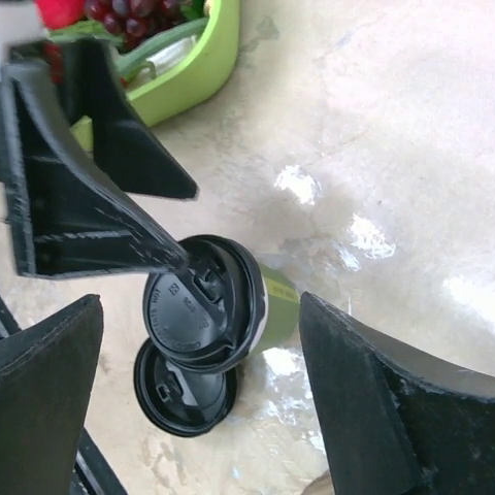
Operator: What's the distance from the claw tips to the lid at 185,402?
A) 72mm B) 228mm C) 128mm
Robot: B
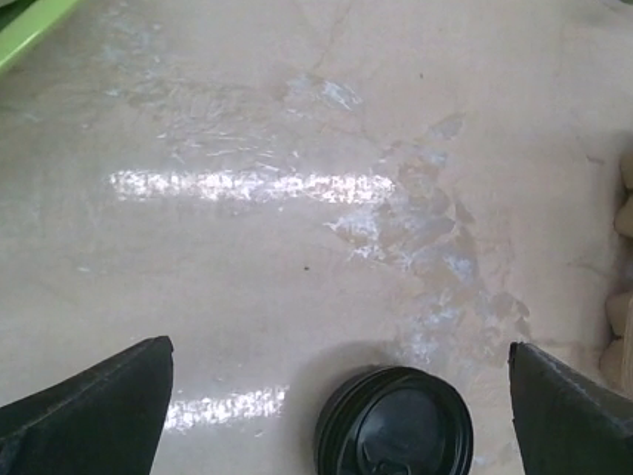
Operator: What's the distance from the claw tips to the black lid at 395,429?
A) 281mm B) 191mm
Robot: B
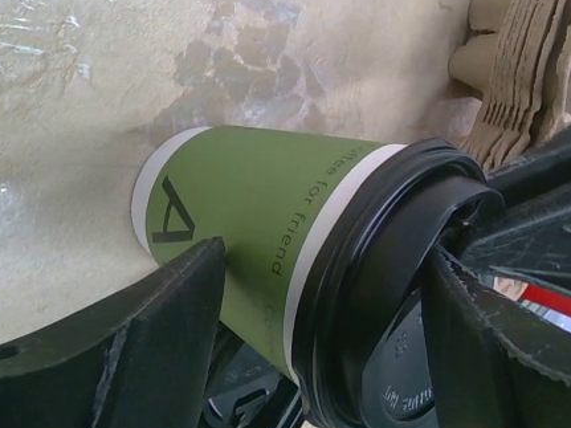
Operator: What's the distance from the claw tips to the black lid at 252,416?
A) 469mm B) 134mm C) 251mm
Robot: B
